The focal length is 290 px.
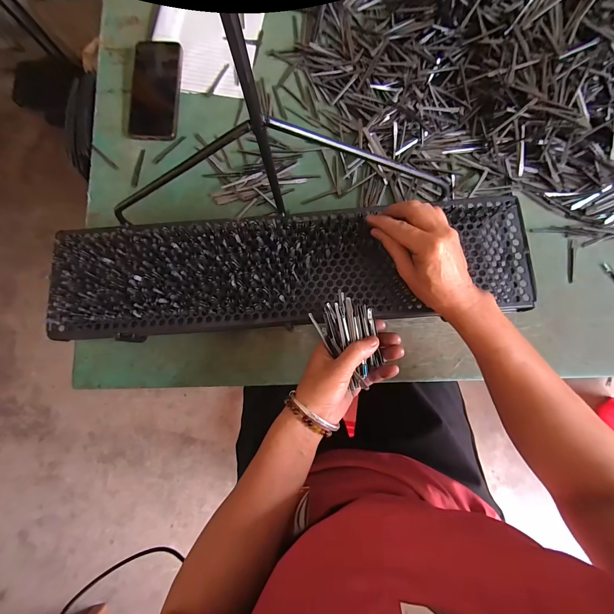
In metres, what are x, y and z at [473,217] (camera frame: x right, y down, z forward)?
(0.210, -0.113, 0.370)

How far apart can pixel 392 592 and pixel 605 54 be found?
0.677 m

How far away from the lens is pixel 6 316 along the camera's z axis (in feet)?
3.670

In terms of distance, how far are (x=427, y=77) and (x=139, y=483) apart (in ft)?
4.461

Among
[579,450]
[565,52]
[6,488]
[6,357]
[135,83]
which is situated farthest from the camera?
[6,357]

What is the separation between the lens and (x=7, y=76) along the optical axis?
1.117 metres

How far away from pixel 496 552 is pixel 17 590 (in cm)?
164.2

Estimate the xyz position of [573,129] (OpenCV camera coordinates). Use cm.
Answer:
(37.8, -25.2, 41.7)

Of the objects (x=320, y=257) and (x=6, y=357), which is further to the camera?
(x=6, y=357)

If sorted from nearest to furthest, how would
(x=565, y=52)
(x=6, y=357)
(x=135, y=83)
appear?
(x=565, y=52) → (x=135, y=83) → (x=6, y=357)

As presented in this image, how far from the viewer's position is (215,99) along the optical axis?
0.486 m

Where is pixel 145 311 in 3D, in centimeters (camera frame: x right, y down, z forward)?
(-19.9, 0.6, 36.2)

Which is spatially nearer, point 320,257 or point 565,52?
point 320,257

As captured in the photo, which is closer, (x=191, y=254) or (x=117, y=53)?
(x=191, y=254)

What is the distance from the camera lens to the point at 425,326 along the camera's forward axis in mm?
419

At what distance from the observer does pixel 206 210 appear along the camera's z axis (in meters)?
0.456

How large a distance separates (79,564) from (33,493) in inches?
11.78

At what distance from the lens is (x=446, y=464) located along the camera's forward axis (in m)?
0.400

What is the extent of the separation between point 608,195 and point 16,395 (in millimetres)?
1613

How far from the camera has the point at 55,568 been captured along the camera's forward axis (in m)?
0.929

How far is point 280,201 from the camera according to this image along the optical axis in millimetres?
358

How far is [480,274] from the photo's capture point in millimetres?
364

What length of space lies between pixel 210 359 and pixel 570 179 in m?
0.597
